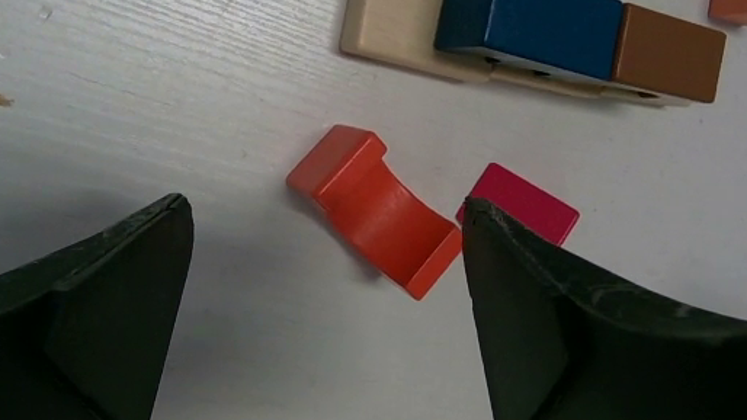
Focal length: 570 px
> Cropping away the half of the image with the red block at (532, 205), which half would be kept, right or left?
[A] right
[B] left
[B]
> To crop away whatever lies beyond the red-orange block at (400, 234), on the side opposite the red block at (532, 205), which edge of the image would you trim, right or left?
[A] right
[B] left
[B]
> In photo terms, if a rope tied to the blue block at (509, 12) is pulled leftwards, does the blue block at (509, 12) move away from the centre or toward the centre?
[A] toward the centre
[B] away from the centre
[A]
